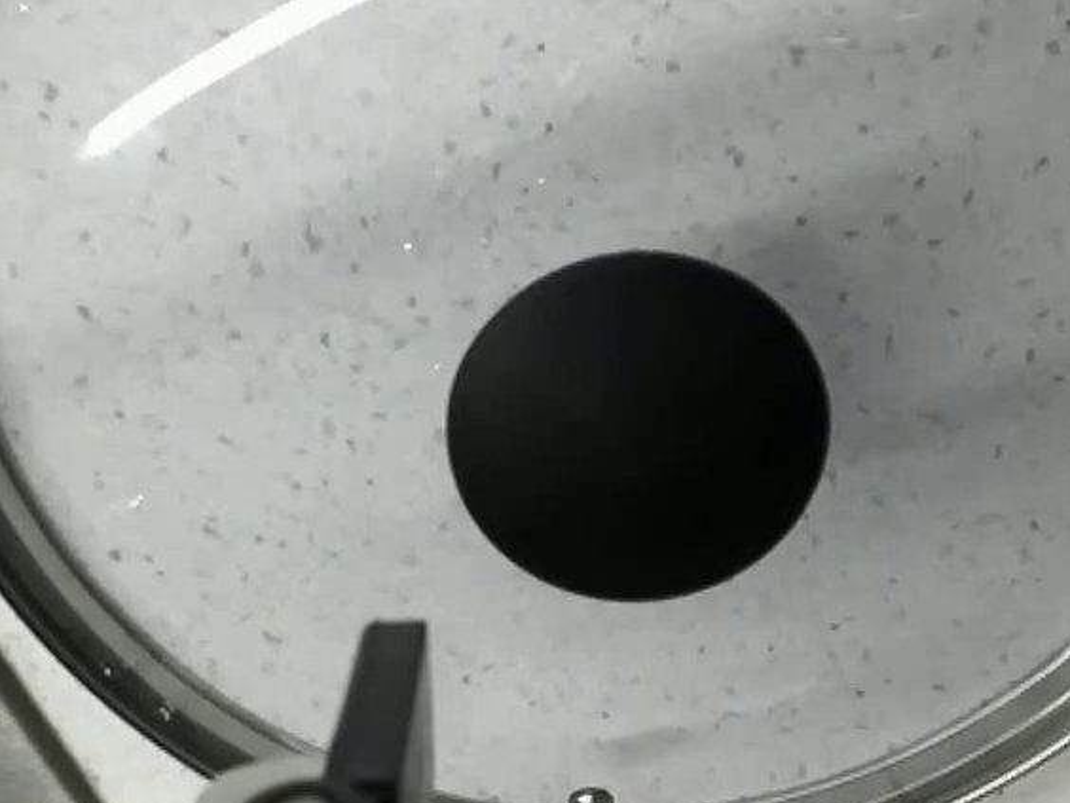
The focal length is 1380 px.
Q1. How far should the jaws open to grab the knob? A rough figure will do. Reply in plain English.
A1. The breadth of the knob is about 6 centimetres.

